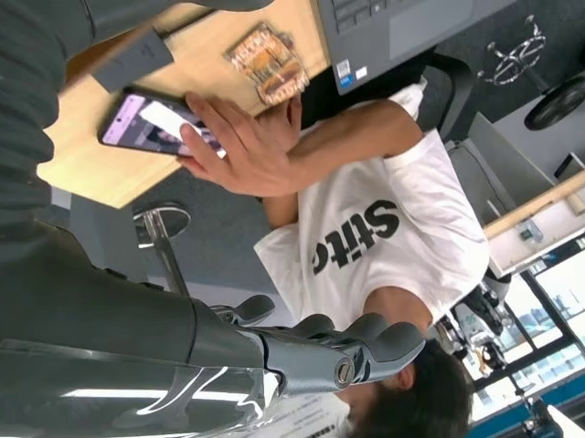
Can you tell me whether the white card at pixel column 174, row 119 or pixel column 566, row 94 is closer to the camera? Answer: The white card at pixel column 174, row 119 is closer to the camera.
